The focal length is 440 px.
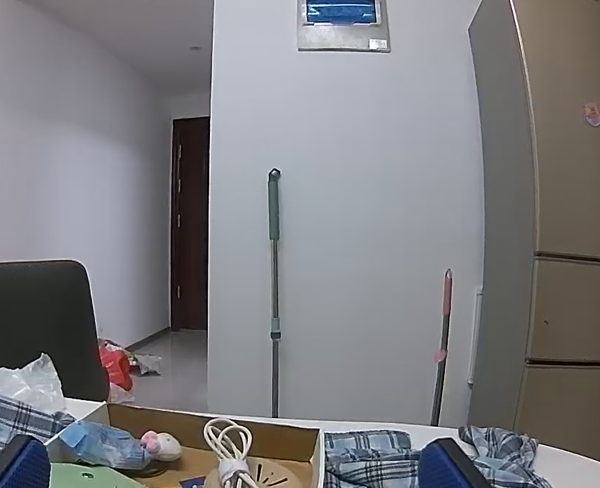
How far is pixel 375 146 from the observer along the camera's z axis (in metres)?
1.467

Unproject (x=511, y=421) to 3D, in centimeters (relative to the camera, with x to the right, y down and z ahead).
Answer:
(56.9, 42.8, 98.1)

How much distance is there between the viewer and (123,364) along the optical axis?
2.418m

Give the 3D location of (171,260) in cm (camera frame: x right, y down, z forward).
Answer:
(-129.9, 15.3, 431.5)

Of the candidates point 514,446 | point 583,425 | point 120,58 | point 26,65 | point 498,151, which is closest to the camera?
point 514,446

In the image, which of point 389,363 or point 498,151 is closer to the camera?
point 498,151

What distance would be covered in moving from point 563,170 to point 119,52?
10.789 feet

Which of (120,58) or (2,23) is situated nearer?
(2,23)

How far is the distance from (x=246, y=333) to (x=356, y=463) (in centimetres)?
115.0

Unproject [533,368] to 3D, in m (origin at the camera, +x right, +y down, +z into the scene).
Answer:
(0.579, 0.272, 0.928)

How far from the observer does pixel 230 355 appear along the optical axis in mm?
1510

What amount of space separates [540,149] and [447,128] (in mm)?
541

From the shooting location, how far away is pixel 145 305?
374.6 cm

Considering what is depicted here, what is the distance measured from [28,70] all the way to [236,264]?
1.833 metres

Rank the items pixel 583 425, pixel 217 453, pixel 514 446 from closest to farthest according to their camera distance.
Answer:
1. pixel 217 453
2. pixel 514 446
3. pixel 583 425

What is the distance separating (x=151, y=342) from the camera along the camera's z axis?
3.736 metres

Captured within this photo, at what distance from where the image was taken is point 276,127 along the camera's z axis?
150.7 centimetres

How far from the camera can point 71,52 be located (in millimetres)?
2503

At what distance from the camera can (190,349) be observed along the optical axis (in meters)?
3.649

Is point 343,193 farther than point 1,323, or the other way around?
point 343,193

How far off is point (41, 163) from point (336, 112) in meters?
1.832

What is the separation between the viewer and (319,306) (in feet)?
4.855

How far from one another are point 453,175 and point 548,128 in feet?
1.720
